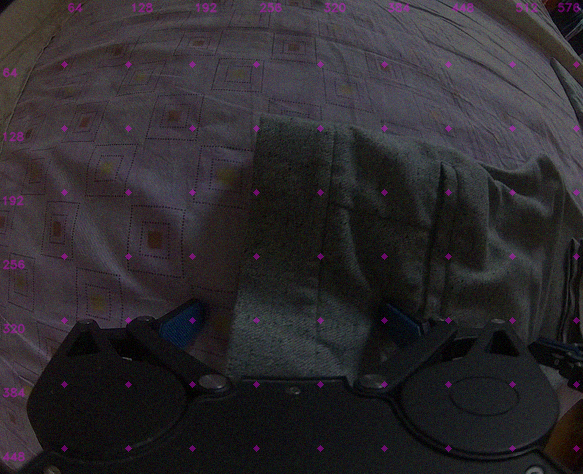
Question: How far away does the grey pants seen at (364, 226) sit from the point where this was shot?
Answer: 13.0 cm

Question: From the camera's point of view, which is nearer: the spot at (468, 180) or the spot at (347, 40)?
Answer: the spot at (468, 180)

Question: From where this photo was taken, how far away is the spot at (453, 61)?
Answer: 22.9 cm

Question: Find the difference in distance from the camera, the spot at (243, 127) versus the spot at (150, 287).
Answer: 2.8 cm

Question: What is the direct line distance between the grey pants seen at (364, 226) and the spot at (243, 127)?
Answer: 9.9 cm

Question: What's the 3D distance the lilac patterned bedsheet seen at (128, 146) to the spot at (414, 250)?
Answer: 18.8 cm

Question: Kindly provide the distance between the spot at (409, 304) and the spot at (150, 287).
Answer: 14.1 cm

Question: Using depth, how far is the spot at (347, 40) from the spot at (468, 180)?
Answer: 17.0 cm

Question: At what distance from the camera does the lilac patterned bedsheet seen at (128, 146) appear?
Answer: 15.0 cm

